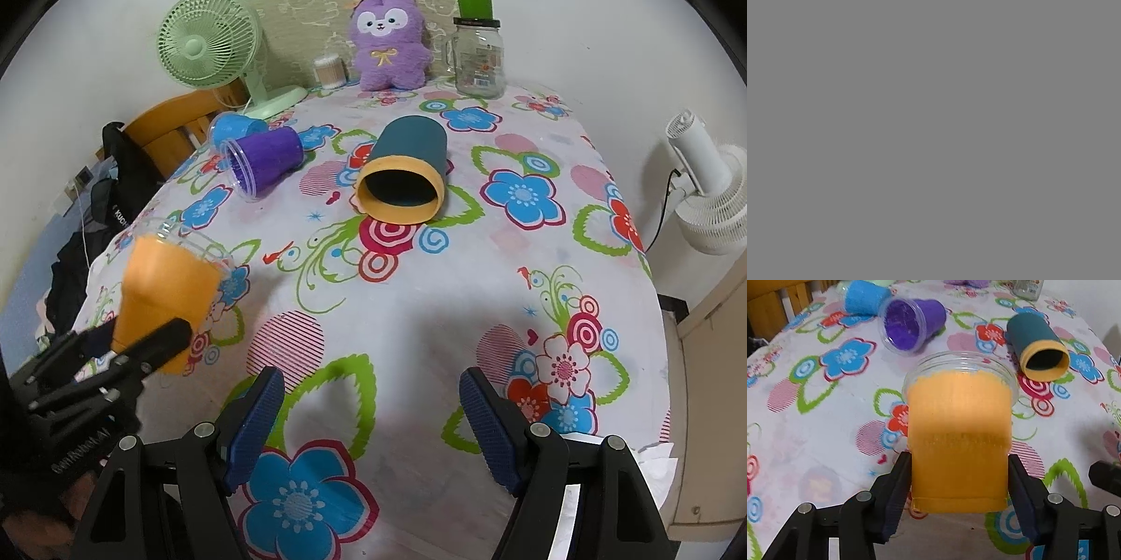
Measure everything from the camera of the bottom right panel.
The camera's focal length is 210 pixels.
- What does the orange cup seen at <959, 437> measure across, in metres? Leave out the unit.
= 0.057
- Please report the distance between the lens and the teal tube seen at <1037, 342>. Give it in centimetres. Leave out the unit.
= 22.9
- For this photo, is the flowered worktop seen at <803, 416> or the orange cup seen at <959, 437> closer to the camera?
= orange cup
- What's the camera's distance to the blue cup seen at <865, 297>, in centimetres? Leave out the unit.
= 30.3
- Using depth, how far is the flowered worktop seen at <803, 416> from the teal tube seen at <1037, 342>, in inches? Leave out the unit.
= 11.3
